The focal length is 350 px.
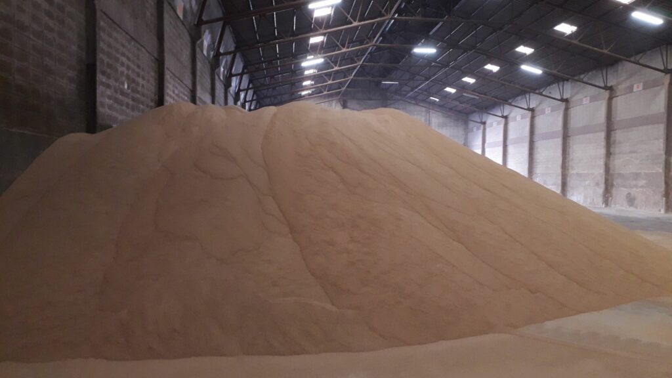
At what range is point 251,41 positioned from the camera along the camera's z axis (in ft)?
50.7

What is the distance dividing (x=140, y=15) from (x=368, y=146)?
6626 mm

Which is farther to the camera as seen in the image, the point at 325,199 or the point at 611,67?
the point at 611,67

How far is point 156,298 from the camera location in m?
2.39

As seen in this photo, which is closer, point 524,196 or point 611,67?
point 524,196

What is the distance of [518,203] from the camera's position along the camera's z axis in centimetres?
424

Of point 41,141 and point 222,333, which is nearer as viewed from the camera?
point 222,333

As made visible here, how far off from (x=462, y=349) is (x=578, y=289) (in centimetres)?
157

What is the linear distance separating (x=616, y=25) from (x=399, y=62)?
11501mm

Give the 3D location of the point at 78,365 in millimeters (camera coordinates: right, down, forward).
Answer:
(-1473, 1007, 2027)

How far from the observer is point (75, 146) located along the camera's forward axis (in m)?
4.31

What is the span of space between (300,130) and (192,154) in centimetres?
128

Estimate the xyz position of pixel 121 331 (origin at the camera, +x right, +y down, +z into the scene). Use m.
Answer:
(-1.34, 0.89, 2.22)

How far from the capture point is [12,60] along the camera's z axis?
4480mm

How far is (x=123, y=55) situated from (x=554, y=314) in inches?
321

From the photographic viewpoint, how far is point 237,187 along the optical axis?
3350 millimetres

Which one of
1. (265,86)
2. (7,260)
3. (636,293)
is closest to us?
(7,260)

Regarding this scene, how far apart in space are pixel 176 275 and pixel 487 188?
3587 millimetres

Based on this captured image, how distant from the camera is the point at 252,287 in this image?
8.14 feet

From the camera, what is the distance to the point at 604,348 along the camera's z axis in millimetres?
2340

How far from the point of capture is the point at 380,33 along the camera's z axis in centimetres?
1677

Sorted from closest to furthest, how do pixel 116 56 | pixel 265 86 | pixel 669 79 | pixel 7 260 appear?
pixel 7 260 < pixel 116 56 < pixel 669 79 < pixel 265 86

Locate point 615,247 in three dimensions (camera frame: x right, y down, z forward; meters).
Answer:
(3.18, 0.66, 4.03)
